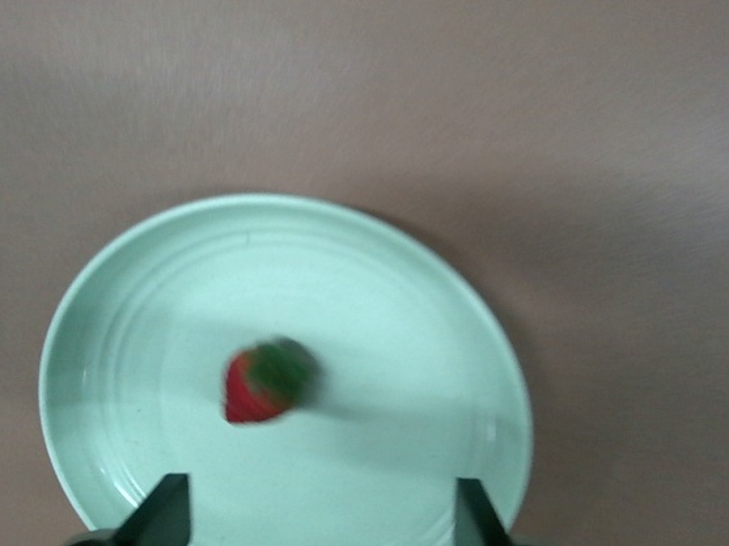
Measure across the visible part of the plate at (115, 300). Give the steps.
Physical span ~ 19.6 cm
Edge pixels: (39, 411), (529, 411)
Apparent span = 529 - 39 = 490 px
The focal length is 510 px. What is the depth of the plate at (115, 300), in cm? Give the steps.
Distance from the camera = focal length * physical span / apparent span = 510 * 19.6 / 490 = 20.4 cm
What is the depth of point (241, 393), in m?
0.199
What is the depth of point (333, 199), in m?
0.197
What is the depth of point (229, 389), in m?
0.203
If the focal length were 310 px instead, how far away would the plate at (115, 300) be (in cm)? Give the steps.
Distance from the camera = focal length * physical span / apparent span = 310 * 19.6 / 490 = 12.4 cm
